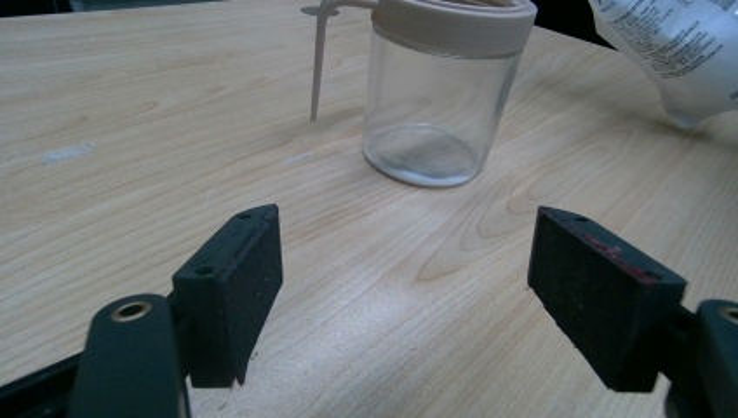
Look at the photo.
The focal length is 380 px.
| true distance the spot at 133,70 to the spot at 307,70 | 13.8 cm |
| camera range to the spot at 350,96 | 30.0 cm |
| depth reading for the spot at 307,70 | 33.2 cm |
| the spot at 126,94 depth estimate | 26.7 cm |
